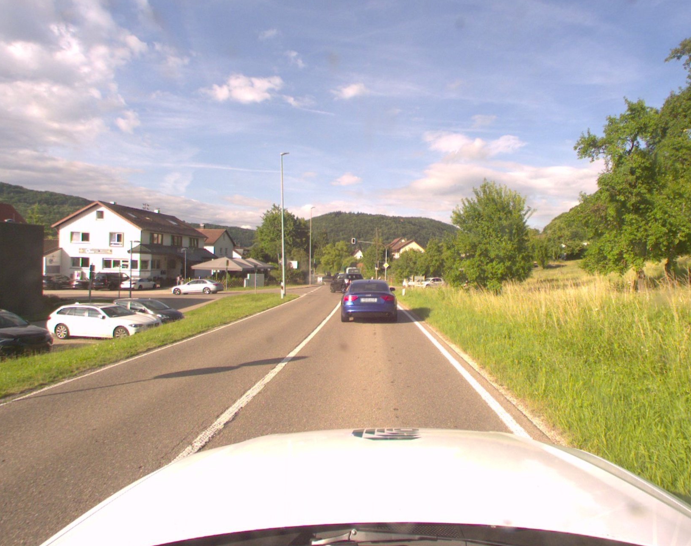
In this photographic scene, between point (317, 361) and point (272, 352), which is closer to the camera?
point (317, 361)

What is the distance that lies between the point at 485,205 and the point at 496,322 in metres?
13.6

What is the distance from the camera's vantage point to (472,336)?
8.76 metres

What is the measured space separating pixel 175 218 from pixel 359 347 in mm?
65388

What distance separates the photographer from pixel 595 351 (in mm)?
6639

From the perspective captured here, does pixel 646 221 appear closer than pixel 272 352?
No

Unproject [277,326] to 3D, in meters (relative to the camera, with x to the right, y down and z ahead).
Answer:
(-2.00, 1.59, 12.67)

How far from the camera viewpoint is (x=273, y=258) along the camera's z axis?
7741 cm

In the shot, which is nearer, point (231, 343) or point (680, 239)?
point (231, 343)

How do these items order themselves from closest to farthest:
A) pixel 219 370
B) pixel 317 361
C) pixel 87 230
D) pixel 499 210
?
pixel 219 370
pixel 317 361
pixel 499 210
pixel 87 230

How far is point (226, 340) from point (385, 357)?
14.0 feet

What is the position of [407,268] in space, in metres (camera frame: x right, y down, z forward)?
(8.45, -0.59, 54.37)

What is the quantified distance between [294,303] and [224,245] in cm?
6072

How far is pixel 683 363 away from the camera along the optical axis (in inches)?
192

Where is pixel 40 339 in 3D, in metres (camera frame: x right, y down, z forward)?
(-10.03, 2.19, 14.58)

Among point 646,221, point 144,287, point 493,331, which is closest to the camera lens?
point 493,331

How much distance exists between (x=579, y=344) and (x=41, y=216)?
7894cm

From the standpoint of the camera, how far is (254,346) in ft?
29.8

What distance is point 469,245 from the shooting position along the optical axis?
2177 centimetres

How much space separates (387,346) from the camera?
8.64 m

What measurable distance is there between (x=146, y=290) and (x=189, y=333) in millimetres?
42292

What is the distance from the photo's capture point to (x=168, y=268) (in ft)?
188

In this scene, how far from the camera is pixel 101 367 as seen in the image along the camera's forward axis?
746cm
